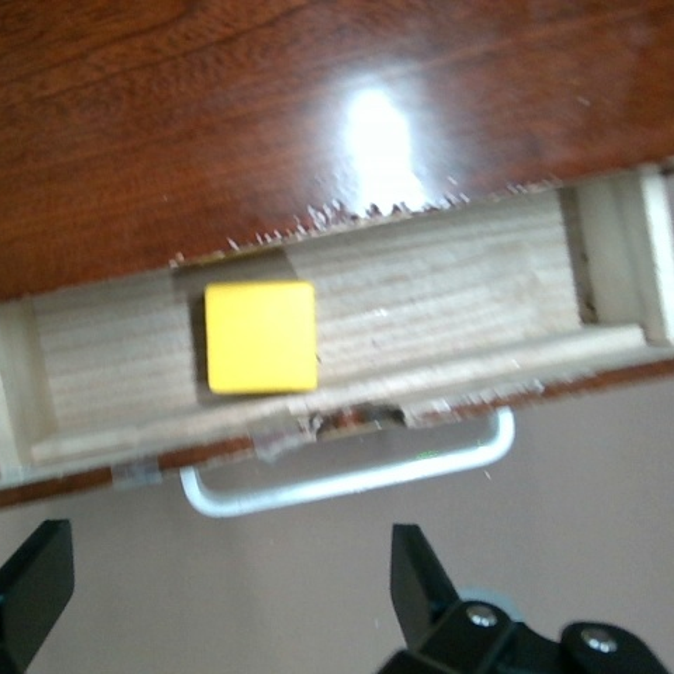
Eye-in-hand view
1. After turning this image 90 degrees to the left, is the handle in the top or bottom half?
bottom
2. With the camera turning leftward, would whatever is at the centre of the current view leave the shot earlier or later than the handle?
earlier
